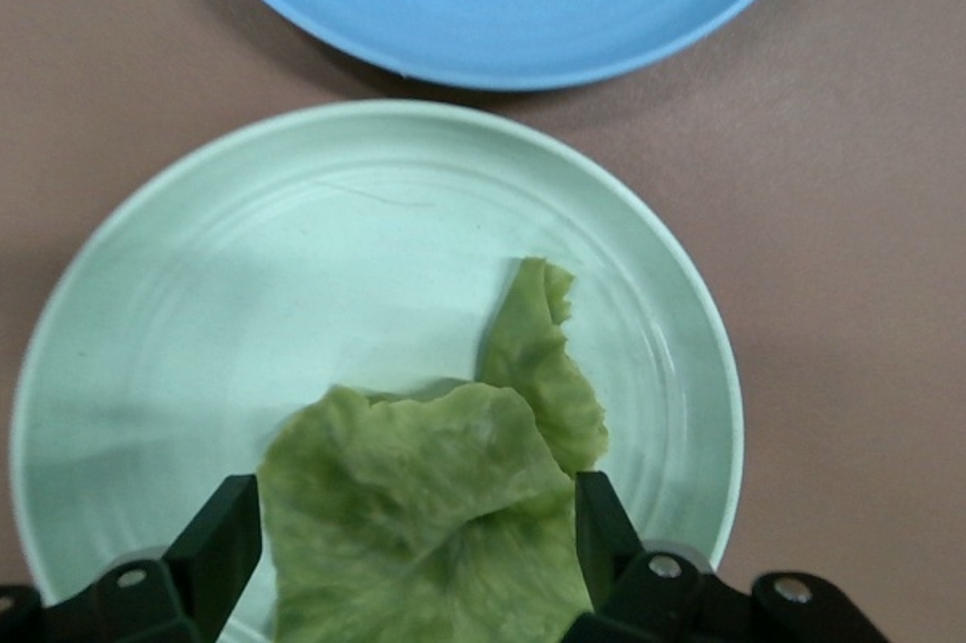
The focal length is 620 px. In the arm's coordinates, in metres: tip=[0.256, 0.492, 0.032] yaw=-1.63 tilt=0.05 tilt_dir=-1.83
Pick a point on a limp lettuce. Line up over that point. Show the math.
Limp lettuce: at (417, 516)
Where the gripper would land: (418, 445)
Gap right in the picture ≈ -0.001 m
Gap up in the picture ≈ -0.021 m
Picture right, in the arm's axes = (cos(yaw), sin(yaw)) = (cos(-1.63), sin(-1.63)) = (-0.059, -0.998)
Picture up, in the arm's axes = (-sin(yaw), cos(yaw)) = (0.998, -0.059)
Move = gap right · picture right + gap up · picture up = -0.001 · (-0.059, -0.998) + (-0.021) · (0.998, -0.059) = (-0.021, 0.002) m
New position = tip + move = (0.256, 0.492) + (-0.021, 0.002) = (0.235, 0.494) m
Length of the move = √((-0.021)² + 0.002²) = 0.021 m
Lined up to begin with (within 0.02 m)? 0.021 ≥ 0.02, so no
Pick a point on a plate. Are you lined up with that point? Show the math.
Plate: at (339, 243)
Where the gripper would land: (418, 445)
Gap right in the picture ≈ -0.025 m
Gap up in the picture ≈ 0.062 m
Picture right, in the arm's axes = (cos(yaw), sin(yaw)) = (cos(-1.63), sin(-1.63)) = (-0.059, -0.998)
Picture up, in the arm's axes = (-sin(yaw), cos(yaw)) = (0.998, -0.059)
Move = gap right · picture right + gap up · picture up = -0.025 · (-0.059, -0.998) + 0.062 · (0.998, -0.059) = (0.063, 0.021) m
New position = tip + move = (0.256, 0.492) + (0.063, 0.021) = (0.319, 0.513) m
Length of the move = √(0.063² + 0.021²) = 0.066 m
Lined up (within 0.02 m)? 0.066 ≥ 0.02, so no
